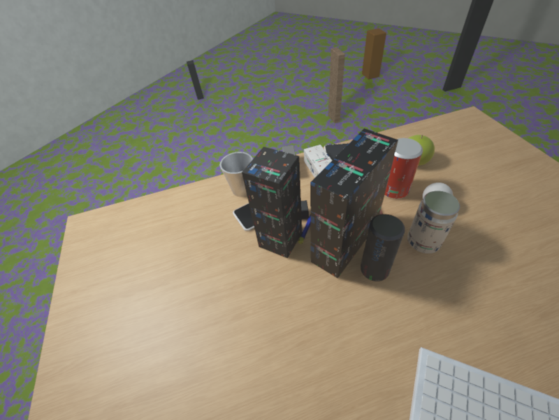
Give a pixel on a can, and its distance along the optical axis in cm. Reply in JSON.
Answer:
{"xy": [403, 168], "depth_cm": 61.7}

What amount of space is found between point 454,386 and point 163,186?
1927 millimetres

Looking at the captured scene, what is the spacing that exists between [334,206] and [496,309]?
1.109 feet

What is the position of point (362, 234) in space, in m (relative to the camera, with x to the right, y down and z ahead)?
(0.155, 0.045, 0.572)

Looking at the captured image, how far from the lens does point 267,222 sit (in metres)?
0.547

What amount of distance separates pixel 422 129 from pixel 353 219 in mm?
523

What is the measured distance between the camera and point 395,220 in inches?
18.95

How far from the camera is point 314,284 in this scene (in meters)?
0.566

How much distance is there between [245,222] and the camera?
26.30 inches

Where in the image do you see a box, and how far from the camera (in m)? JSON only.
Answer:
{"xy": [274, 199], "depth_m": 0.488}

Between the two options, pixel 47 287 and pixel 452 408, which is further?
pixel 47 287

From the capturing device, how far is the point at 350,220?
0.465m

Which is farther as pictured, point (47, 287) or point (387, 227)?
point (47, 287)

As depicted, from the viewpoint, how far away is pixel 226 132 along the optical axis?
2.378 m

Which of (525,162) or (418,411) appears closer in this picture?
(418,411)

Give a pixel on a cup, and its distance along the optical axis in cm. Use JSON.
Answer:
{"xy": [235, 166], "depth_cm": 73.0}

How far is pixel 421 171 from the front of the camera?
2.426ft

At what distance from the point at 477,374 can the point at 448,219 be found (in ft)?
0.759

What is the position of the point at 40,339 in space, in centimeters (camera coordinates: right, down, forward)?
(-109.2, 58.8, 139.8)

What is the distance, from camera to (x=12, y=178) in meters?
2.212
